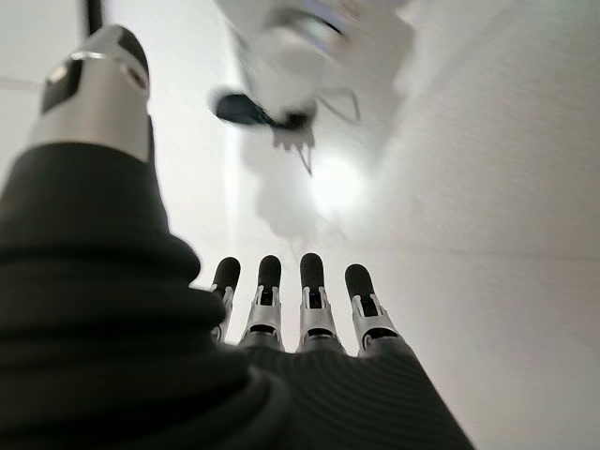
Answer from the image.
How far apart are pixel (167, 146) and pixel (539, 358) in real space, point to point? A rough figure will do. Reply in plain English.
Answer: Around 33 in, point to point.
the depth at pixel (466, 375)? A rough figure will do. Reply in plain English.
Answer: Approximately 24 in.
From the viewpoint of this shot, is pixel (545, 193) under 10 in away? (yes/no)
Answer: no
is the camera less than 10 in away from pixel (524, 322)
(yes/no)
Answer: no
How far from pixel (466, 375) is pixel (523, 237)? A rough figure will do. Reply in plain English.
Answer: Looks like 12 in.
